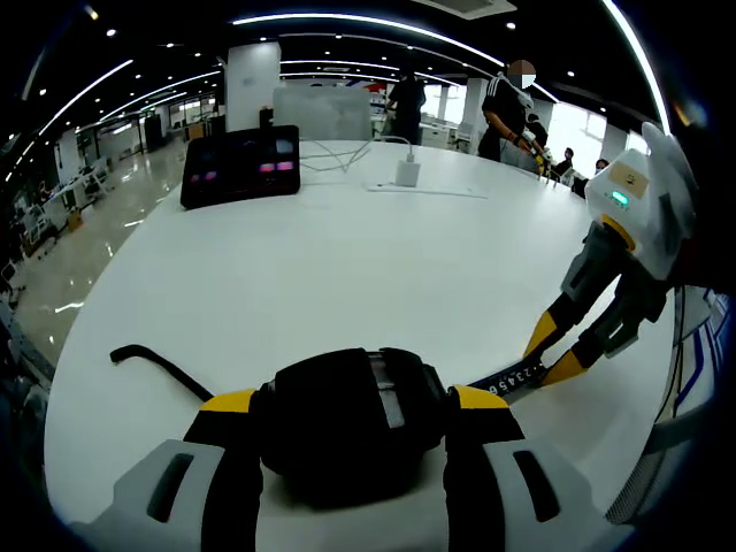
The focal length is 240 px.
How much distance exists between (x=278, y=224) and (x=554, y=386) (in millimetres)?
384

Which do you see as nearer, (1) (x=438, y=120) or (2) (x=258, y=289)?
(2) (x=258, y=289)

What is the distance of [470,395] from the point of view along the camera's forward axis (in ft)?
0.295

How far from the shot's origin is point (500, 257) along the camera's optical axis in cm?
31.3

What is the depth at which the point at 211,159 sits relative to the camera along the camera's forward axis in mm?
352

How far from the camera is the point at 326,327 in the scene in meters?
0.200

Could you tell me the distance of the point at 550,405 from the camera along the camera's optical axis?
0.144m

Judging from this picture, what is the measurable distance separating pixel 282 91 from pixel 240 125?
4116 mm

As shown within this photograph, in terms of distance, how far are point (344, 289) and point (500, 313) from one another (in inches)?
6.56

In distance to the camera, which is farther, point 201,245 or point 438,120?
point 438,120

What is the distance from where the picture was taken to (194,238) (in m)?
0.286

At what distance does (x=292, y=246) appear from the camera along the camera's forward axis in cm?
28.4

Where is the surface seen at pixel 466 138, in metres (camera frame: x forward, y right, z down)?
(4.580, 2.445, -3.283)

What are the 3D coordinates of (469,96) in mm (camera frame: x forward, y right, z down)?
(4298, 2696, -4561)

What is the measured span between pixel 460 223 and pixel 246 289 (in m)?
0.337

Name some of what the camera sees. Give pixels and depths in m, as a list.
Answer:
- black tape measure case (352, 424): 0.072 m

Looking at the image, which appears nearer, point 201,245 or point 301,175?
point 201,245

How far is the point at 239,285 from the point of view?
22.6 cm
